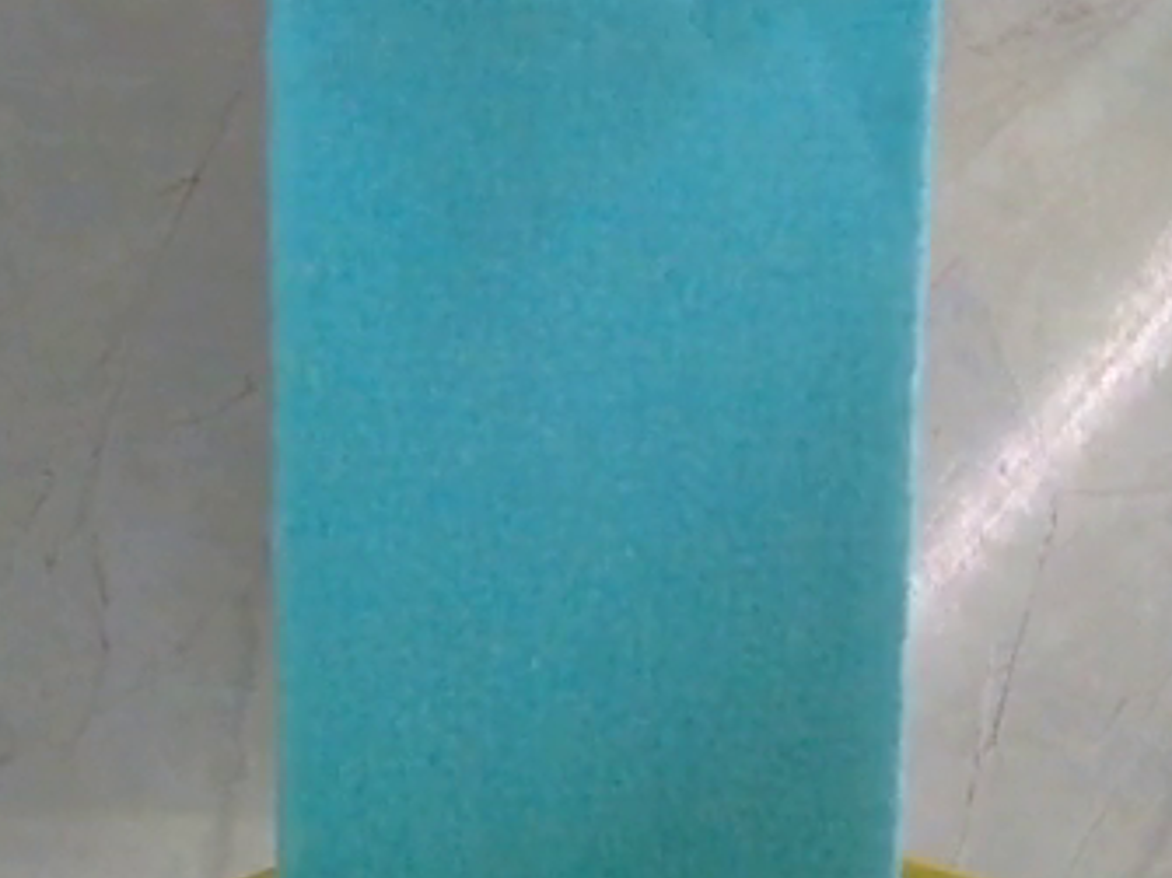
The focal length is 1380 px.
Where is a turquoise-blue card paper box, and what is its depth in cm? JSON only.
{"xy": [599, 155], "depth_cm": 5.8}
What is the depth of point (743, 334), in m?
0.058
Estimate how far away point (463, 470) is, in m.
0.058
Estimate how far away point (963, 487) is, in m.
0.271
